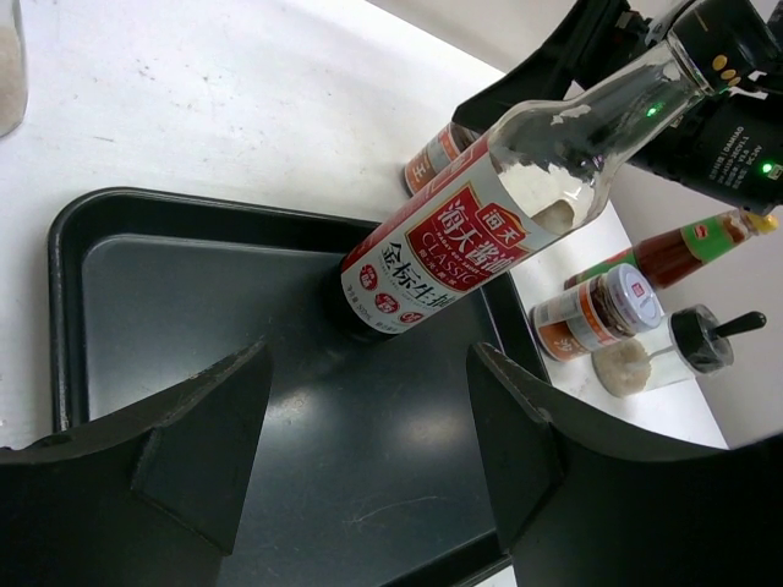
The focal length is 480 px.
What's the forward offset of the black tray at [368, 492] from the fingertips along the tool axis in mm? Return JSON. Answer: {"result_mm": 9}
